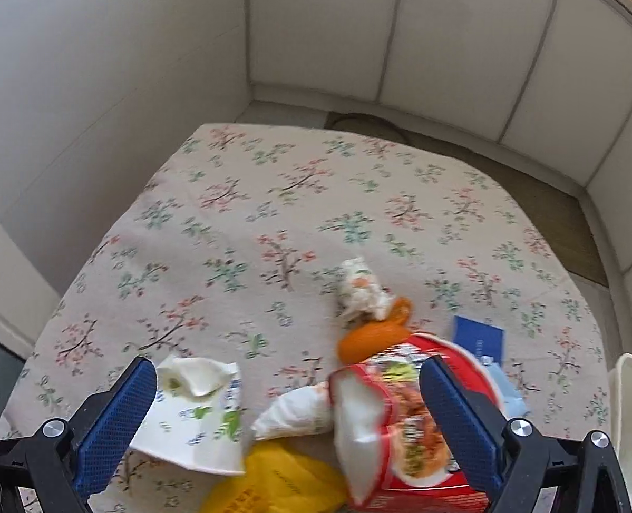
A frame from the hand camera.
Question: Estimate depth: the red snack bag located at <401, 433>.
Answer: As far as I can tell, the red snack bag located at <401, 433> is 13.7 centimetres from the camera.

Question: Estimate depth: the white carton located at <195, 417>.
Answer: As far as I can tell, the white carton located at <195, 417> is 18.3 centimetres from the camera.

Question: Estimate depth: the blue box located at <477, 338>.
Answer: As far as I can tell, the blue box located at <477, 338> is 25.3 centimetres from the camera.

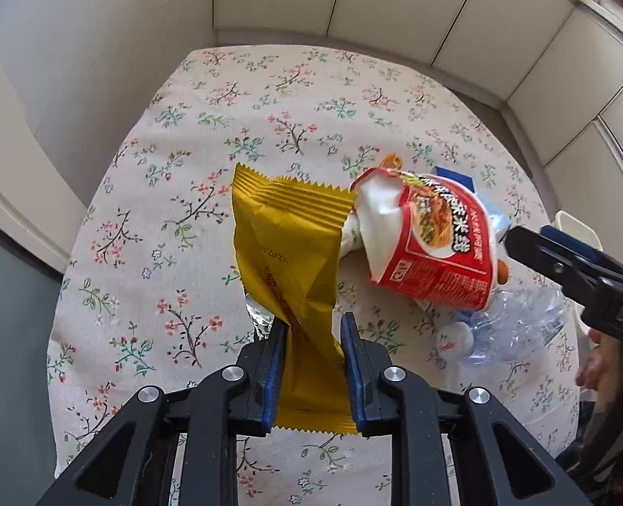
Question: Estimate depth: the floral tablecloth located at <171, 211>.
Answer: As far as I can tell, the floral tablecloth located at <171, 211> is 22.8 centimetres from the camera.

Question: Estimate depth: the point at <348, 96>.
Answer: As far as I can tell, the point at <348, 96> is 32.0 centimetres from the camera.

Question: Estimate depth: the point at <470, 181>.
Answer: As far as I can tell, the point at <470, 181> is 28.4 centimetres from the camera.

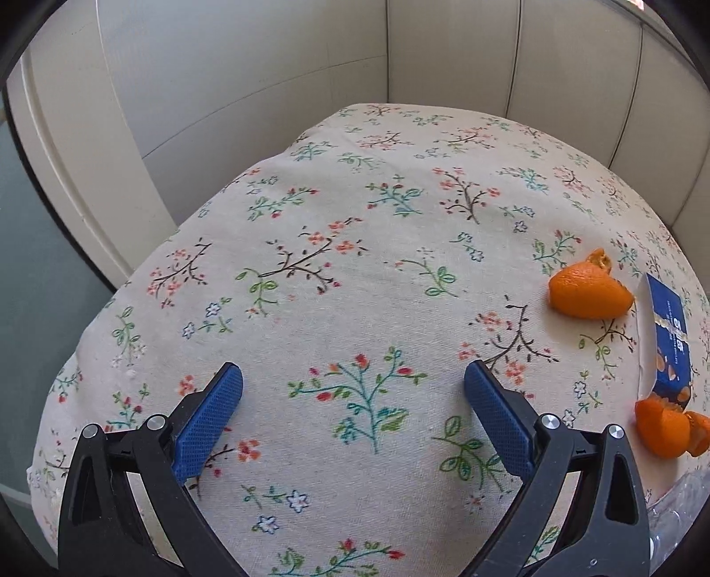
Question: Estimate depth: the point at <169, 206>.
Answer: As far as I can tell, the point at <169, 206> is 29.0 centimetres from the camera.

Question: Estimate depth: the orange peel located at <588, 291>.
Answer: As far as I can tell, the orange peel located at <588, 291> is 11.1 centimetres from the camera.

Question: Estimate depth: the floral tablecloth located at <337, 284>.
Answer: As far as I can tell, the floral tablecloth located at <337, 284> is 14.4 centimetres from the camera.

